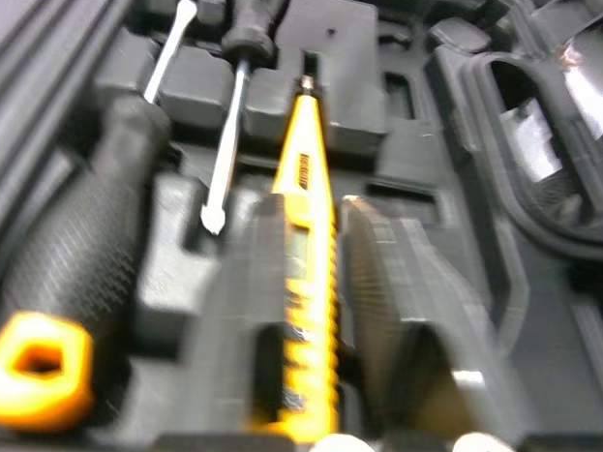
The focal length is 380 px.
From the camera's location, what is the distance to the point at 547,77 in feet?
0.55

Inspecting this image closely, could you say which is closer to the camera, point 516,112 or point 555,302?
point 555,302

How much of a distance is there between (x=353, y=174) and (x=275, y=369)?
0.264 ft

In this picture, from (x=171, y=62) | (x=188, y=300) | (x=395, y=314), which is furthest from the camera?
(x=171, y=62)

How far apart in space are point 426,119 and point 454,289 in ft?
0.35

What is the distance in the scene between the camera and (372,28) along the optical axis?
170 millimetres

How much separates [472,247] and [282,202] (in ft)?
0.22

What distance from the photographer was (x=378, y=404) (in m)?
0.07

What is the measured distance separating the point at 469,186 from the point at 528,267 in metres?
0.03

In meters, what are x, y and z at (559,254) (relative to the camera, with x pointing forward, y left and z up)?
(0.112, -0.077, -0.008)

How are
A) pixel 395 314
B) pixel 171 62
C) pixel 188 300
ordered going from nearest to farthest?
1. pixel 395 314
2. pixel 188 300
3. pixel 171 62

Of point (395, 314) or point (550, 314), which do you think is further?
point (550, 314)

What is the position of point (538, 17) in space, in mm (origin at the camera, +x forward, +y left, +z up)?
(199, -126, 111)

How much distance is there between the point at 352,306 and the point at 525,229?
0.07m

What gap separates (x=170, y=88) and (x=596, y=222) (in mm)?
147

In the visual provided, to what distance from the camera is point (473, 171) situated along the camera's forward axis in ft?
0.43

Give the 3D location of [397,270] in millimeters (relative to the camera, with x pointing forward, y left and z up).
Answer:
(66, -17, -8)

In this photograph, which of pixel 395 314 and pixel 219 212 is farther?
pixel 219 212

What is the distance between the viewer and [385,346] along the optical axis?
0.211ft

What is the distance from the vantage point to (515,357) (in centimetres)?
9.3

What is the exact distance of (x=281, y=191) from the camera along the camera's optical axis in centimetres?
10.1

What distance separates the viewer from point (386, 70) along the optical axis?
0.17 meters

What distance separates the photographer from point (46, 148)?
0.317 ft
